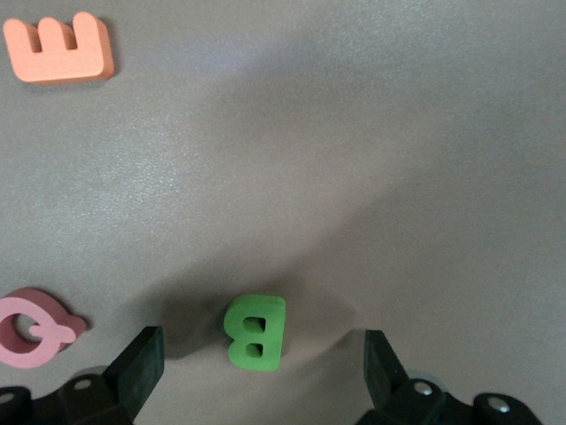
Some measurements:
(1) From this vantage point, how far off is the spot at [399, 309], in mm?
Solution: 149
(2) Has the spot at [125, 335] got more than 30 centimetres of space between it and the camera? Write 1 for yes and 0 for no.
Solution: 0
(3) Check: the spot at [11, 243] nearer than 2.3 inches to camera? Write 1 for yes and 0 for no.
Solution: 0
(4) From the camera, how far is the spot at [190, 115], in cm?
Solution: 12.8
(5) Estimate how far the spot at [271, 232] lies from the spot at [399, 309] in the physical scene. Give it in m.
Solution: 0.065
